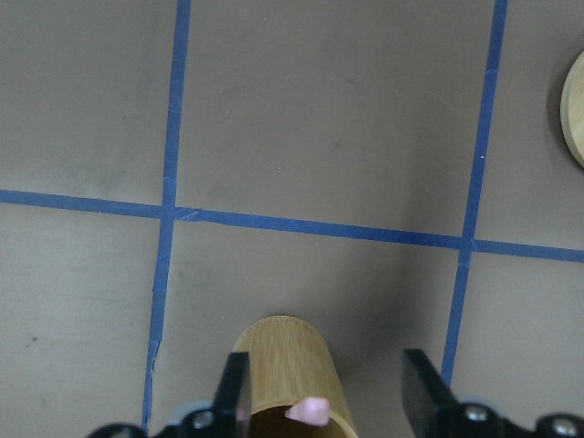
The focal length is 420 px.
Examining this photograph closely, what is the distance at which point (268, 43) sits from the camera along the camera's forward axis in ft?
1.028

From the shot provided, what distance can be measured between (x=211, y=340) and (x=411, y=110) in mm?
236

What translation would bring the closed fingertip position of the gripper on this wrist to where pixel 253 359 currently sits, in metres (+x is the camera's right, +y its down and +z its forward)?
(-0.037, 0.031, 0.106)

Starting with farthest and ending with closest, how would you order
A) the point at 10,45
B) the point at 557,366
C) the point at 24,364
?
the point at 557,366 > the point at 24,364 > the point at 10,45

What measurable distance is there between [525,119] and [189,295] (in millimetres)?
295

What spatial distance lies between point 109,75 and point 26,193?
0.107 m

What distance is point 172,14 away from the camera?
0.307 m

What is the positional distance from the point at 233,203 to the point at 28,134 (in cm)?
15.7

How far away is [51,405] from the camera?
333mm

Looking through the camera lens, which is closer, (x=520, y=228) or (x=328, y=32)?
(x=328, y=32)

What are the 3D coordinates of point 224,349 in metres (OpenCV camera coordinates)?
(-0.055, 0.103, 0.336)

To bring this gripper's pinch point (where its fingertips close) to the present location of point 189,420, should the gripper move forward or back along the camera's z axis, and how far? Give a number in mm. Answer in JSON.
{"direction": "back", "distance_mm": 52}

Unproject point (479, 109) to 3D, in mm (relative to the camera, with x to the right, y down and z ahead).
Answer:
(143, -84, 327)

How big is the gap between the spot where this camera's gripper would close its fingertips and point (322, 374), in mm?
101

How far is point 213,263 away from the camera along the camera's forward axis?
0.328 metres

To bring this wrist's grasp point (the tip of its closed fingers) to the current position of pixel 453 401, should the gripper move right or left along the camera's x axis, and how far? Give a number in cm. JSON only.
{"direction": "right", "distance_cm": 3.3}

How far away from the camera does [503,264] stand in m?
0.341

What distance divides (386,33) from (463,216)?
0.152 m

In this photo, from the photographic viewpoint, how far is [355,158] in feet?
1.068

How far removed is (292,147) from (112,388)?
0.236m

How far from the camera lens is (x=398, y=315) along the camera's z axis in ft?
1.117

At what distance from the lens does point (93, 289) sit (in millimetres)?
325

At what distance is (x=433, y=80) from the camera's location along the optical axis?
0.323 m

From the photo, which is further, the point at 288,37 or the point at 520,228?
the point at 520,228

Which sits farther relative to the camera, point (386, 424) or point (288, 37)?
point (386, 424)

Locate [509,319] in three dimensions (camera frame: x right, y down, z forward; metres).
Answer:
(0.176, 0.082, 0.346)

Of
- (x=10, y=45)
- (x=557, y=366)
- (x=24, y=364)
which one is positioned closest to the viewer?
(x=10, y=45)
